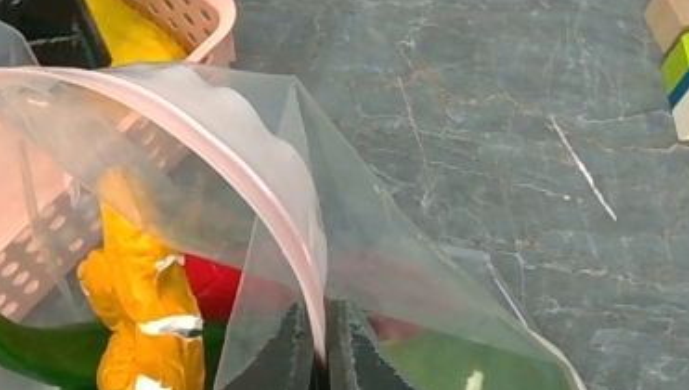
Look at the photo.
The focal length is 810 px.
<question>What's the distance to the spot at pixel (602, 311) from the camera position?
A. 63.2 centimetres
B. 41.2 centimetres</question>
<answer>B. 41.2 centimetres</answer>
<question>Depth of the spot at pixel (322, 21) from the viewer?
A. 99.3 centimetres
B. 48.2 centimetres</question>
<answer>B. 48.2 centimetres</answer>
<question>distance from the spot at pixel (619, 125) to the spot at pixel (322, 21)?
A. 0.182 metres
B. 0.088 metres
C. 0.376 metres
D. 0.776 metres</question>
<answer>A. 0.182 metres</answer>
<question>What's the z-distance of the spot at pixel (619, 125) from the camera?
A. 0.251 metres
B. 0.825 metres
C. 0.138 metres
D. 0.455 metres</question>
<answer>D. 0.455 metres</answer>
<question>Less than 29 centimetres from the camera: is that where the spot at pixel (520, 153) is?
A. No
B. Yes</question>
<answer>A. No</answer>
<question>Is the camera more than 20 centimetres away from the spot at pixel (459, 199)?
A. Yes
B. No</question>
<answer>A. Yes</answer>
